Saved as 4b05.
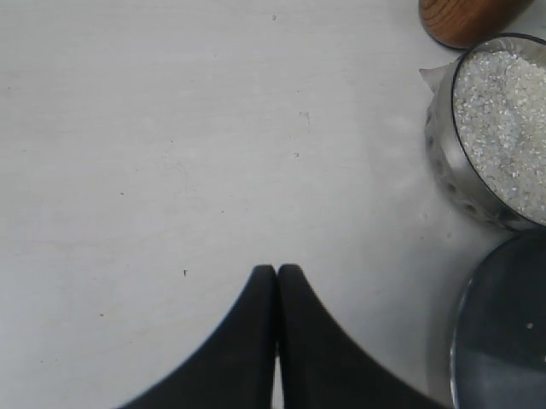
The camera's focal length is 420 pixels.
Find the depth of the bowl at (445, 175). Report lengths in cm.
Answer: Maybe 28.3 centimetres.
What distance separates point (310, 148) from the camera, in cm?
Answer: Around 30.5 centimetres.
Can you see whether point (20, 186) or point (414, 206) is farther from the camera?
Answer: That's point (414, 206).
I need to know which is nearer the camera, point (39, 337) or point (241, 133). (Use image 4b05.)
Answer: It looks like point (39, 337) is nearer.
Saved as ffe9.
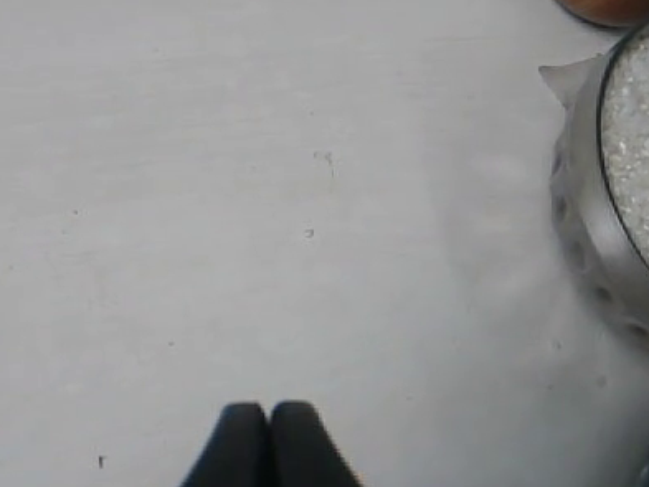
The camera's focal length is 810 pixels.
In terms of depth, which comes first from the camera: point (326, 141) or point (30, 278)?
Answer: Point (30, 278) is closer.
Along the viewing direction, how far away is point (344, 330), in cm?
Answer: Somewhere near 30.0 centimetres.
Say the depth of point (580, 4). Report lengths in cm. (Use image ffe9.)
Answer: It's 37.8 centimetres away.
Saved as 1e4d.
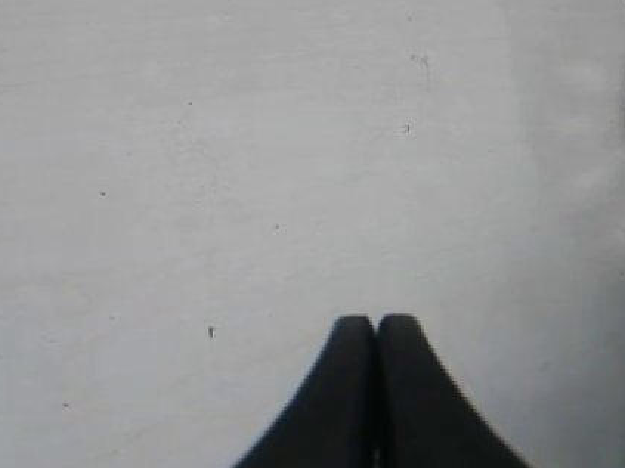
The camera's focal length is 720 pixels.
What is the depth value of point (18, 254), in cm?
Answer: Looks like 25.6 centimetres.
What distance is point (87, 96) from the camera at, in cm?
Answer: It's about 27.3 centimetres away.
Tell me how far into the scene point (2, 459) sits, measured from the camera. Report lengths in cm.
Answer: About 24.0 centimetres from the camera.
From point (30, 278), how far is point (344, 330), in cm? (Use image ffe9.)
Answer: The distance is about 11.3 centimetres.
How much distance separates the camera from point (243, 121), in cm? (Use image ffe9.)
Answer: Around 31.8 centimetres.
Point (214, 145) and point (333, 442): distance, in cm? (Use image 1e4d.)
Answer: Straight line: 20.9 centimetres.
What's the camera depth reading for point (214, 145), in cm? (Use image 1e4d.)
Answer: The camera is 27.9 centimetres from point (214, 145).
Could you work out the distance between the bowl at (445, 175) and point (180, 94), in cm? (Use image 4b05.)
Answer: Estimated: 18.9 centimetres.
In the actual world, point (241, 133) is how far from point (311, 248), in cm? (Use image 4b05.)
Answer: Looks like 9.3 centimetres.
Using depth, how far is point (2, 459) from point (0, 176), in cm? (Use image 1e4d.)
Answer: Approximately 9.2 centimetres.
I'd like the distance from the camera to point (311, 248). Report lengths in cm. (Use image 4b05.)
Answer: Looks like 28.1 centimetres.
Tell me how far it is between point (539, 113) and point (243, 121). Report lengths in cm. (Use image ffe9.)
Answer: About 13.5 centimetres, straight-line.
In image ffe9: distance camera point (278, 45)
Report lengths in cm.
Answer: It's 33.6 centimetres away.
